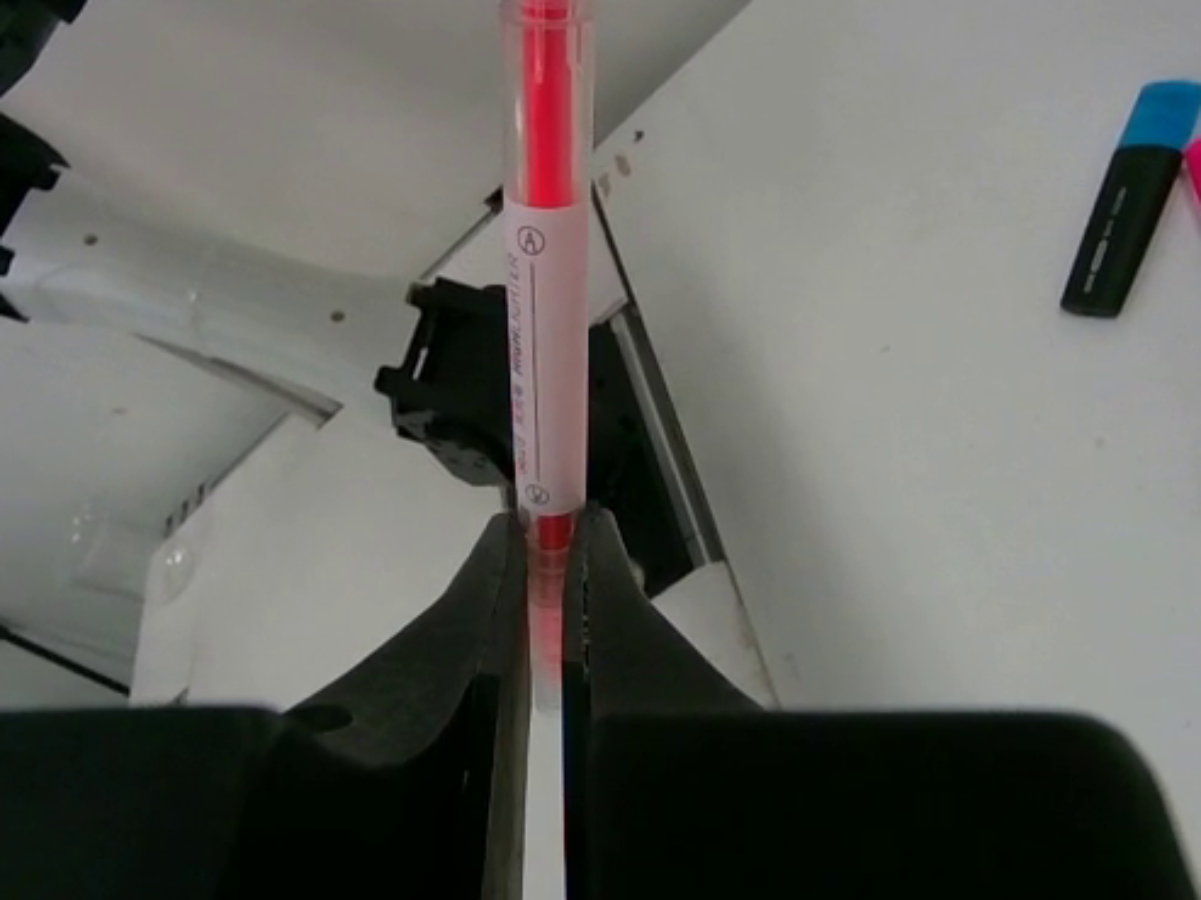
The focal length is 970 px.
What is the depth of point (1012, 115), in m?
0.461
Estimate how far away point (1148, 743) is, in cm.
31.0
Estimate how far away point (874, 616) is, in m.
0.399
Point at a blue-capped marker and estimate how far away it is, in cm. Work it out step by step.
Position in the image: (1148, 159)
Opposite edges: (1101, 184), (1162, 209)
Apparent size = √((1162 - 1101)² + (209 - 184)²) = 66 px
True size ≈ 2.5 cm
Distance = focal length × true size / apparent size = 970 × 2.5 / 66 = 36.7 cm
